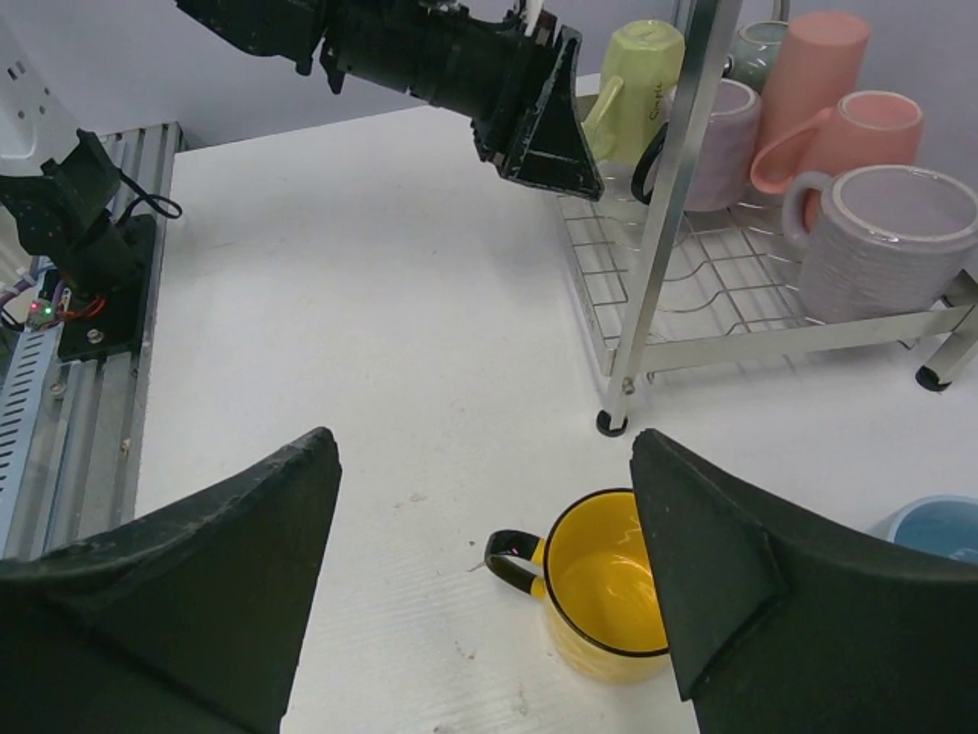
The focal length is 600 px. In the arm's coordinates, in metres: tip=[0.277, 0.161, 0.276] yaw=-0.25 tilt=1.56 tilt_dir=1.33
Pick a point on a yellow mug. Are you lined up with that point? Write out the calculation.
Yellow mug: at (596, 587)
Going straight down, the gripper lands at: (509, 678)
Gap right in the image ≈ 0.056 m
Gap up in the image ≈ 0.052 m
Image right, in the arm's axes = (cos(yaw), sin(yaw)) = (cos(-0.25), sin(-0.25)) = (0.969, -0.247)
Image up, in the arm's axes = (-sin(yaw), cos(yaw)) = (0.247, 0.969)
Move = gap right · image right + gap up · image up = 0.056 · (0.969, -0.247) + 0.052 · (0.247, 0.969) = (0.067, 0.037) m
Target = tip + move = (0.277, 0.161) + (0.067, 0.037) = (0.344, 0.198) m
Length of the move = √(0.067² + 0.037²) = 0.077 m
Lined up (within 0.02 m)? 0.077 ≥ 0.02, so no
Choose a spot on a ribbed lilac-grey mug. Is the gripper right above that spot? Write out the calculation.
Ribbed lilac-grey mug: at (894, 236)
Going straight down, the gripper lands at: (509, 678)
Gap right in the image ≈ 0.252 m
Gap up in the image ≈ 0.226 m
Image right, in the arm's axes = (cos(yaw), sin(yaw)) = (cos(-0.25), sin(-0.25)) = (0.969, -0.247)
Image up, in the arm's axes = (-sin(yaw), cos(yaw)) = (0.247, 0.969)
Move = gap right · image right + gap up · image up = 0.252 · (0.969, -0.247) + 0.226 · (0.247, 0.969) = (0.300, 0.157) m
Target = tip + move = (0.277, 0.161) + (0.300, 0.157) = (0.577, 0.318) m
Length of the move = √(0.300² + 0.157²) = 0.339 m
Lined up (within 0.02 m)? 0.339 ≥ 0.02, so no
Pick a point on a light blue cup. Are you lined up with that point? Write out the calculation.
Light blue cup: at (939, 526)
Going straight down, the gripper lands at: (509, 678)
Gap right in the image ≈ 0.243 m
Gap up in the image ≈ 0.062 m
Image right, in the arm's axes = (cos(yaw), sin(yaw)) = (cos(-0.25), sin(-0.25)) = (0.969, -0.247)
Image up, in the arm's axes = (-sin(yaw), cos(yaw)) = (0.247, 0.969)
Move = gap right · image right + gap up · image up = 0.243 · (0.969, -0.247) + 0.062 · (0.247, 0.969) = (0.251, 0.000) m
Target = tip + move = (0.277, 0.161) + (0.251, 0.000) = (0.528, 0.161) m
Length of the move = √(0.251² + 0.000²) = 0.251 m
Lined up (within 0.02 m)? 0.251 ≥ 0.02, so no
